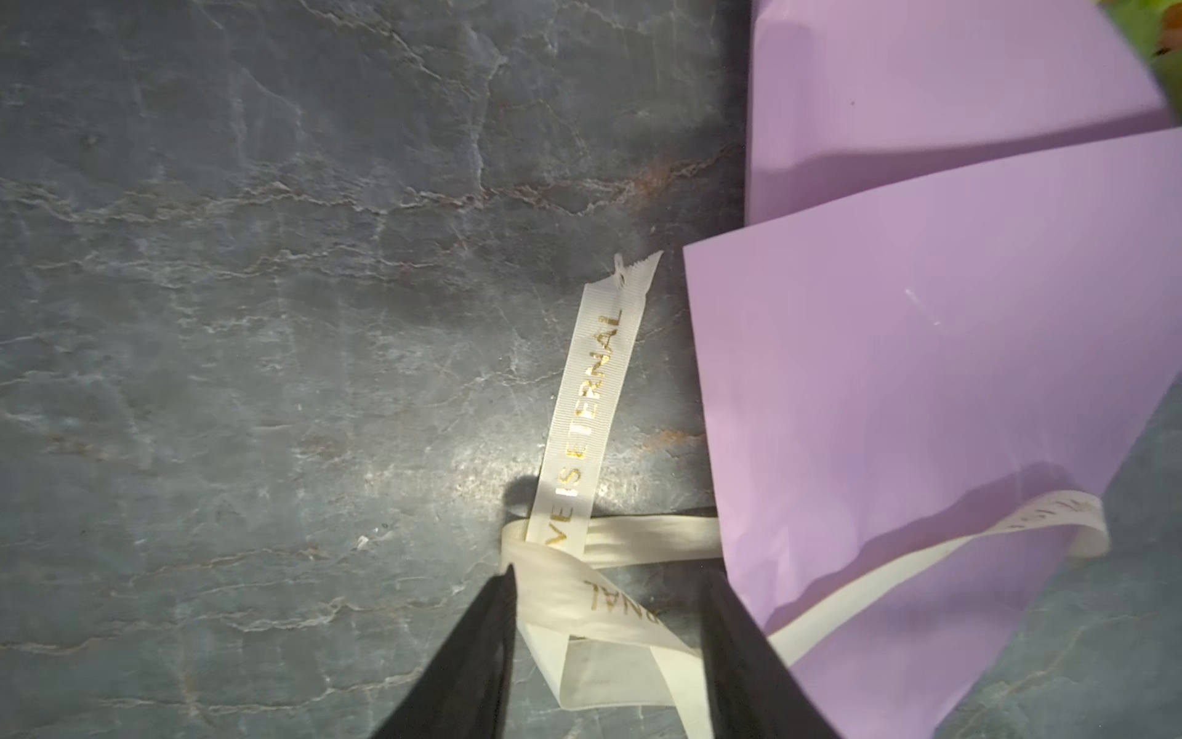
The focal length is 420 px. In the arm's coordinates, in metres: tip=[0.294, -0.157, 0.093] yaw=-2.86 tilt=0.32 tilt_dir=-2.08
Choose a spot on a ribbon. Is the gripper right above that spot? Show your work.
Ribbon: pixel (589, 395)
Where the gripper would land: (549, 444)
Gap right in the image ≈ 0.017 m
Gap up in the image ≈ 0.019 m
Image right, in the arm's axes = (cos(yaw), sin(yaw)) = (cos(-2.86), sin(-2.86)) = (-0.961, -0.278)
Image up, in the arm's axes = (-sin(yaw), cos(yaw)) = (0.278, -0.961)
Move = gap right × image right + gap up × image up = 0.017 × (-0.961, -0.278) + 0.019 × (0.278, -0.961) = (-0.011, -0.023) m
New position = tip + move = (0.294, -0.157) + (-0.011, -0.023) = (0.283, -0.180) m
Length of the move = √((-0.011)² + (-0.023)²) = 0.025 m
Lined up (within 0.02 m)? 0.025 ≥ 0.02, so no
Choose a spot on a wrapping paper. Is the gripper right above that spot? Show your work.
Wrapping paper: pixel (928, 321)
Where the gripper would land: (549, 444)
Gap right in the image ≈ 0.131 m
Gap up in the image ≈ 0.050 m
Image right, in the arm's axes = (cos(yaw), sin(yaw)) = (cos(-2.86), sin(-2.86)) = (-0.961, -0.278)
Image up, in the arm's axes = (-sin(yaw), cos(yaw)) = (0.278, -0.961)
Move = gap right × image right + gap up × image up = 0.131 × (-0.961, -0.278) + 0.050 × (0.278, -0.961) = (-0.112, -0.084) m
New position = tip + move = (0.294, -0.157) + (-0.112, -0.084) = (0.182, -0.241) m
Length of the move = √((-0.112)² + (-0.084)²) = 0.140 m
Lined up (within 0.02 m)? 0.140 ≥ 0.02, so no
